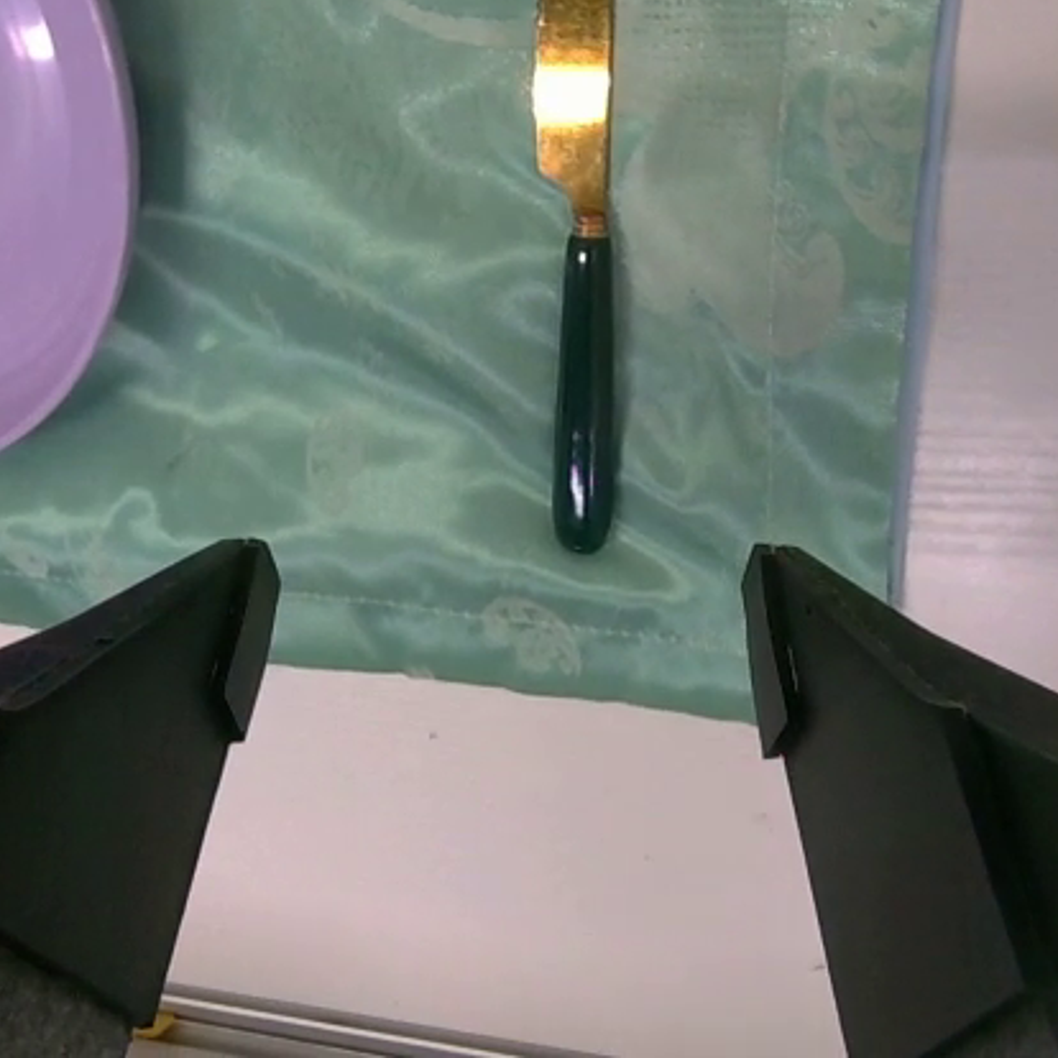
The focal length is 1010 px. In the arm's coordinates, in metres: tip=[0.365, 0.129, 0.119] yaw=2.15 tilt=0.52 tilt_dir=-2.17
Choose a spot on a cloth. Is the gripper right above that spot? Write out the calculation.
Cloth: at (320, 379)
Where the gripper would land: (610, 366)
Gap right in the picture: about -0.074 m
Gap up in the picture: about -0.009 m
Picture right, in the arm's axes = (cos(yaw), sin(yaw)) = (cos(2.15), sin(2.15)) = (-0.547, 0.837)
Picture up, in the arm's axes = (-sin(yaw), cos(yaw)) = (-0.837, -0.547)
Move = gap right * picture right + gap up * picture up = -0.074 * (-0.547, 0.837) + (-0.009) * (-0.837, -0.547) = (0.048, -0.057) m
Target = tip + move = (0.365, 0.129) + (0.048, -0.057) = (0.413, 0.072) m
Distance to move = sqrt(0.048^2 + (-0.057)^2) = 0.075 m
Lined up (within 0.02 m)? 0.075 >= 0.02, so no
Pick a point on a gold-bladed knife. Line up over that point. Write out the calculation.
Gold-bladed knife: at (581, 152)
Where the gripper would land: (610, 366)
Gap right in the picture: about -0.008 m
Gap up in the picture: about 0.048 m
Picture right, in the arm's axes = (cos(yaw), sin(yaw)) = (cos(2.15), sin(2.15)) = (-0.547, 0.837)
Picture up, in the arm's axes = (-sin(yaw), cos(yaw)) = (-0.837, -0.547)
Move = gap right * picture right + gap up * picture up = -0.008 * (-0.547, 0.837) + 0.048 * (-0.837, -0.547) = (-0.036, -0.033) m
Target = tip + move = (0.365, 0.129) + (-0.036, -0.033) = (0.329, 0.096) m
Distance to move = sqrt((-0.036)^2 + (-0.033)^2) = 0.049 m
Lined up before moving (within 0.02 m)? 0.049 >= 0.02, so no
